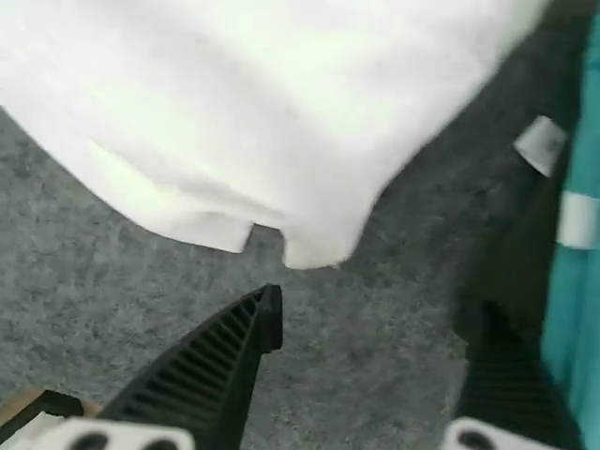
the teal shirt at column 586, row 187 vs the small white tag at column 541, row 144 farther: The small white tag
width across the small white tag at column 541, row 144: 15 millimetres
